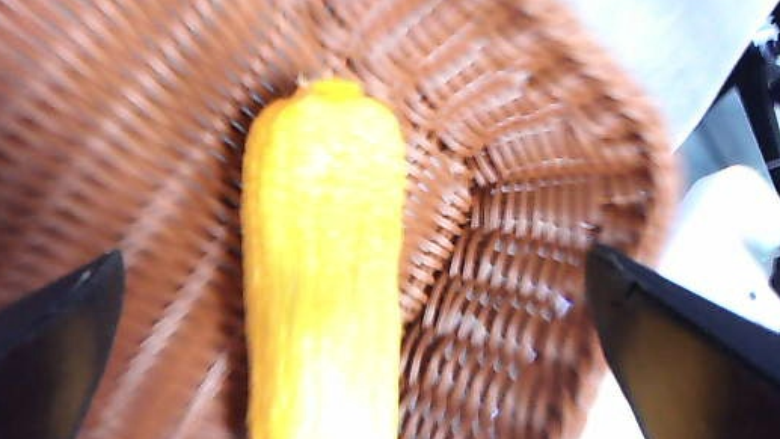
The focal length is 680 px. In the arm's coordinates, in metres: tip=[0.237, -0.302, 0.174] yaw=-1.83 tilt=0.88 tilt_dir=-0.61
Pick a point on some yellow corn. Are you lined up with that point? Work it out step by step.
Yellow corn: pixel (323, 282)
Where the gripper would land if lowered straight down: (255, 333)
Offset right in the image ≈ 0.015 m
Offset up in the image ≈ 0.012 m
Image right, in the arm's axes = (cos(yaw), sin(yaw)) = (cos(-1.83), sin(-1.83)) = (-0.256, -0.967)
Image up, in the arm's axes = (-sin(yaw), cos(yaw)) = (0.967, -0.256)
Move = offset right × image right + offset up × image up = 0.015 × (-0.256, -0.967) + 0.012 × (0.967, -0.256) = (0.008, -0.018) m
Target = tip + move = (0.237, -0.302) + (0.008, -0.018) = (0.245, -0.320) m
Distance to move = √(0.008² + (-0.018)²) = 0.01970 m
Lined up (within 0.02 m)? 0.01970 < 0.02, so yes
